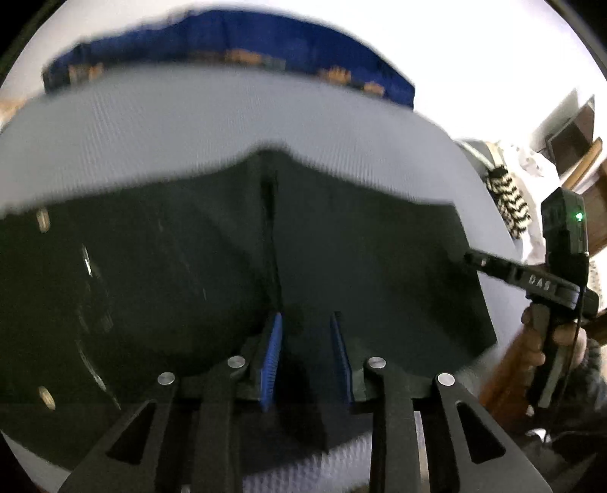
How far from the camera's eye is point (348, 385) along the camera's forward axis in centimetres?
7.3

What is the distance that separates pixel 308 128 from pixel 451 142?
0.548 metres

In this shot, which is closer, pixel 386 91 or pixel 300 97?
pixel 300 97

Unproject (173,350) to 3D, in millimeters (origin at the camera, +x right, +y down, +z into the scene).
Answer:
(-76, 55, 120)

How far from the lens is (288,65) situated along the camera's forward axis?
12.72 inches

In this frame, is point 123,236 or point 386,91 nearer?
point 123,236

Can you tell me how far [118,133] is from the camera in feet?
0.608

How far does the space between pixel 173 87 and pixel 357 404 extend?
397 mm

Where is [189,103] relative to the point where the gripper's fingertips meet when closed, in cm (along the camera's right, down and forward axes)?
(-14.7, -24.1, 10.8)

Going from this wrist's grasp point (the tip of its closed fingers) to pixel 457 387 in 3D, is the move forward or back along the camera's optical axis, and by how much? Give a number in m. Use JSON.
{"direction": "back", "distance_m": 0.069}

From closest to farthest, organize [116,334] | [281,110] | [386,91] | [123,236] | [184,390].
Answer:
[184,390] < [116,334] < [123,236] < [281,110] < [386,91]

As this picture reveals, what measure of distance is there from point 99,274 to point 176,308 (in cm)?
6.7

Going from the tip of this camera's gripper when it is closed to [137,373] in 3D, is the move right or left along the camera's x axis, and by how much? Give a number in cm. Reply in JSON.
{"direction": "left", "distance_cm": 9.8}

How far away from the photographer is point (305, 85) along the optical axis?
1.119 feet

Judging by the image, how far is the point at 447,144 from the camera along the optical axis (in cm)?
52.2

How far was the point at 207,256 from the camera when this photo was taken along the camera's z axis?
0.504ft

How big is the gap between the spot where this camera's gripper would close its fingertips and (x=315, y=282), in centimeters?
4.8

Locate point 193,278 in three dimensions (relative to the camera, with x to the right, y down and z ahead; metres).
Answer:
(-0.070, 0.014, 0.144)

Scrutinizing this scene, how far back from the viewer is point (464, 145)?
0.665 m

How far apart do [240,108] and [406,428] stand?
0.350 metres

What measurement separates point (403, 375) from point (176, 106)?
349 mm

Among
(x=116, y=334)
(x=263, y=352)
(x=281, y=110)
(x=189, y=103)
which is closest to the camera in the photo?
(x=263, y=352)

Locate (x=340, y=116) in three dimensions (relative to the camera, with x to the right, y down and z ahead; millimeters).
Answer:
(68, -239, 343)

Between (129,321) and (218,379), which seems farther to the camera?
(129,321)

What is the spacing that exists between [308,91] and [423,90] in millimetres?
426

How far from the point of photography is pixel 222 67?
0.284 meters

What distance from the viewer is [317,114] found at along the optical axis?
1.055 feet
